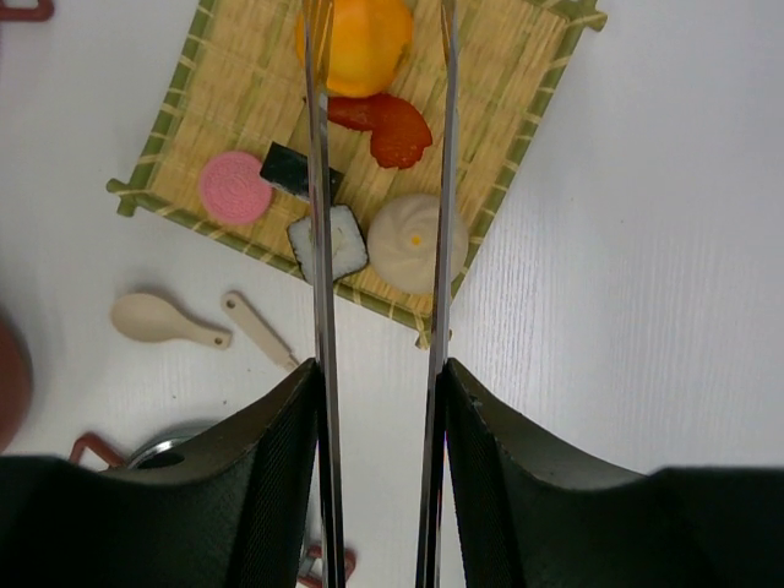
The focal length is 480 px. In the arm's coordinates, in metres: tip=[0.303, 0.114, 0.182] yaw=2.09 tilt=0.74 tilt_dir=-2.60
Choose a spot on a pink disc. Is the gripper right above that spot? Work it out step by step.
Pink disc: pixel (235, 195)
Where the gripper would land: (389, 297)
Error right in the image ≈ -0.094 m
Error up in the image ≈ 0.063 m
Image right, in the arm's axes = (cos(yaw), sin(yaw)) = (cos(2.09), sin(2.09)) = (-0.496, 0.868)
Image up, in the arm's axes = (-sin(yaw), cos(yaw)) = (-0.868, -0.496)
Move = error right × image right + error up × image up = -0.094 × (-0.496, 0.868) + 0.063 × (-0.868, -0.496) = (-0.008, -0.113) m
New position = tip + move = (0.303, 0.114) + (-0.008, -0.113) = (0.295, 0.001) m
Length of the move = √((-0.008)² + (-0.113)²) = 0.113 m
Lined up (within 0.02 m)? 0.113 ≥ 0.02, so no
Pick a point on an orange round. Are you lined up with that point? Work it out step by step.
Orange round: pixel (371, 30)
Where the gripper would land: (389, 297)
Error right in the image ≈ -0.011 m
Error up in the image ≈ 0.150 m
Image right, in the arm's axes = (cos(yaw), sin(yaw)) = (cos(2.09), sin(2.09)) = (-0.496, 0.868)
Image up, in the arm's axes = (-sin(yaw), cos(yaw)) = (-0.868, -0.496)
Move = error right × image right + error up × image up = -0.011 × (-0.496, 0.868) + 0.150 × (-0.868, -0.496) = (-0.125, -0.084) m
New position = tip + move = (0.303, 0.114) + (-0.125, -0.084) = (0.178, 0.030) m
Length of the move = √((-0.125)² + (-0.084)²) = 0.151 m
Lined up (within 0.02 m)? 0.151 ≥ 0.02, so no
